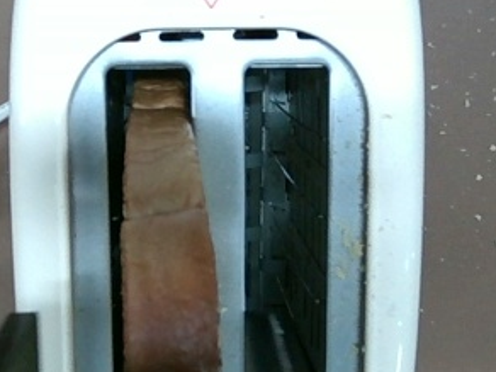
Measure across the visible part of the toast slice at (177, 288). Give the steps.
True span ≈ 1.9 cm
Edge pixels: (121, 290), (216, 287)
Span in the image = √((216 - 121)² + (290 - 287)²) = 95 px
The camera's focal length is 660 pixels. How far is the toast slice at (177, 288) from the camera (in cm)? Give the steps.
Depth = focal length × true span / span in the image = 660 × 1.9 / 95 = 13.2 cm
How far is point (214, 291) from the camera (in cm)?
13.1
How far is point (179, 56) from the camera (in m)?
0.198
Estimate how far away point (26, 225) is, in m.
0.201
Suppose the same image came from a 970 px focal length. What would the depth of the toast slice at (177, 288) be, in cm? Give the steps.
Depth = focal length × true span / span in the image = 970 × 1.9 / 95 = 19.4 cm
